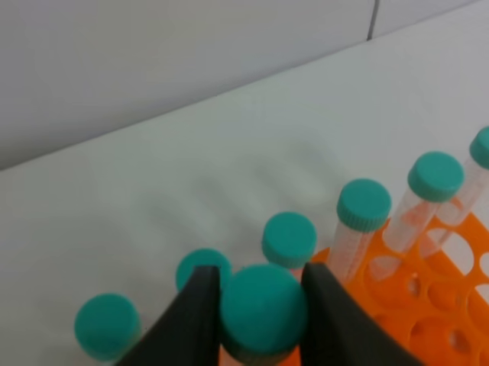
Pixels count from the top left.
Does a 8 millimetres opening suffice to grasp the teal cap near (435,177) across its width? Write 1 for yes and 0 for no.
0
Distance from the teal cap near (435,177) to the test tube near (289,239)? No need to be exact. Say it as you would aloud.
Sixty-nine millimetres.
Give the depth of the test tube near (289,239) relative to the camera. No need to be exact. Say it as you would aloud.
One hundred seventy-three millimetres.
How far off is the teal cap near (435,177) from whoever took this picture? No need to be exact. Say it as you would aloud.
One hundred ninety-two millimetres.
